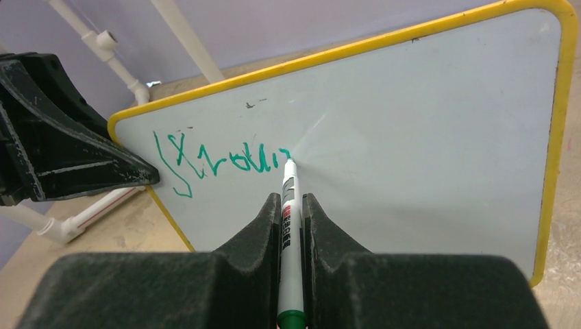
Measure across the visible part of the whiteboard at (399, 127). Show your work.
Physical size ~ 25.5 cm
Edge pixels: (143, 105), (560, 141)
Size in the image = sqrt((560 - 143)**2 + (141 - 105)**2) = 419 px
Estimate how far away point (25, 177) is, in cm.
20.9
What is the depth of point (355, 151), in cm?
18.6
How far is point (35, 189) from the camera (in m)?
0.214
